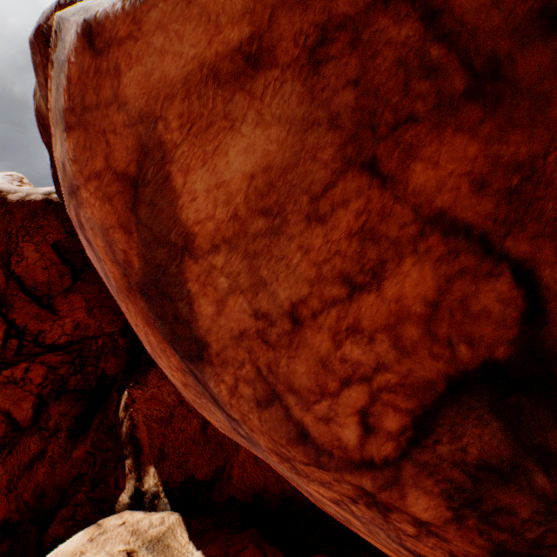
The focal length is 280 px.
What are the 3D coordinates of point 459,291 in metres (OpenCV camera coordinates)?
(1.15, 0.08, 1.78)

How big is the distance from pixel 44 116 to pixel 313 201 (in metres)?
12.5

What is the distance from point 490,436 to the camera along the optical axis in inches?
67.4

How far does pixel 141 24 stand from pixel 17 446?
13947mm

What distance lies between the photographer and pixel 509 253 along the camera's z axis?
1.66m

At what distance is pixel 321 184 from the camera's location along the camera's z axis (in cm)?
235

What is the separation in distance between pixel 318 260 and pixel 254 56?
188 cm

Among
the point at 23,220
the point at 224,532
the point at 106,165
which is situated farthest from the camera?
the point at 23,220

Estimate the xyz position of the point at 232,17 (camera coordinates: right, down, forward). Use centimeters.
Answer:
(-40, -230, 246)

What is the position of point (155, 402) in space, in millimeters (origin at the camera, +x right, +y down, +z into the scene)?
(-4329, 4359, 9789)

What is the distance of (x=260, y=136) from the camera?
2584 mm

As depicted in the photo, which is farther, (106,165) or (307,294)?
(106,165)

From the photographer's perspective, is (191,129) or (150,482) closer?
(191,129)

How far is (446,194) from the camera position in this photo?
1837 millimetres

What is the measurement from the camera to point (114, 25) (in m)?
2.80

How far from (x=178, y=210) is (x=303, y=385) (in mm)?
1970

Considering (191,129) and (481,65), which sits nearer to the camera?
(481,65)

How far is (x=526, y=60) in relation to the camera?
1.58 metres

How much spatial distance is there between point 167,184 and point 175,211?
27 cm

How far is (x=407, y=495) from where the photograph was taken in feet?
6.66

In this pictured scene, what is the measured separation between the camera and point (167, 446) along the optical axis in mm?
9211

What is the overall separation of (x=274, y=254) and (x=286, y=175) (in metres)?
0.75

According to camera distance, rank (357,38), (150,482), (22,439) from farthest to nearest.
(22,439)
(150,482)
(357,38)
